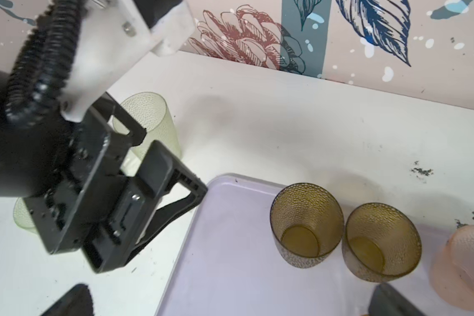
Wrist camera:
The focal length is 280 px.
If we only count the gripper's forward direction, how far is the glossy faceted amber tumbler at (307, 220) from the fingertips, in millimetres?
222 millimetres from the fingertips.

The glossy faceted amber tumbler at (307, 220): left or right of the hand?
Pretty sure it's right.

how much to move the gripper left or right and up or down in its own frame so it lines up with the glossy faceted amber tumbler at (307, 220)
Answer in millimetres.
It's 102 millimetres right and 174 millimetres down.

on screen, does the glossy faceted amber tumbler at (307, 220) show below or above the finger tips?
In the camera image, the glossy faceted amber tumbler at (307, 220) is above the finger tips.

